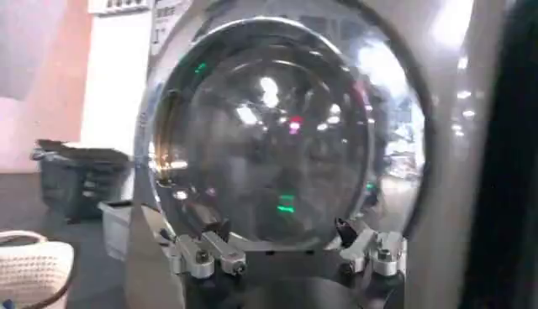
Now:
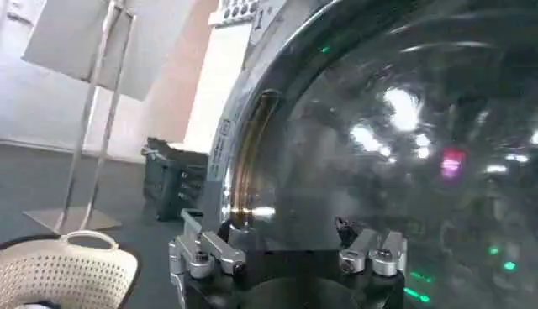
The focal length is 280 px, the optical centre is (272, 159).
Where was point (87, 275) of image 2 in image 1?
[17, 272]
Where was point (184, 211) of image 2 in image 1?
[102, 203]
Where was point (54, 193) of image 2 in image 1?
out of view
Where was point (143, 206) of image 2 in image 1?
[45, 213]
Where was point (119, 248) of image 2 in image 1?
[47, 240]
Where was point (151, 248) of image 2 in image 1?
hidden
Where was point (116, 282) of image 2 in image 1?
[50, 271]
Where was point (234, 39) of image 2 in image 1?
[122, 29]
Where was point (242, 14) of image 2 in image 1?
[127, 5]
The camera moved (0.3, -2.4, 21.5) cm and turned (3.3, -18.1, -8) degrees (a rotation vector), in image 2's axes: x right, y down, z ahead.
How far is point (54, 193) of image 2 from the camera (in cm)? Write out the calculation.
Same point in image 1: out of view, so can't triangulate
Estimated depth ≈ 168.0 cm
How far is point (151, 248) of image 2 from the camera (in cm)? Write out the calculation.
Same point in image 1: hidden, so can't triangulate
Estimated depth ≈ 130.7 cm
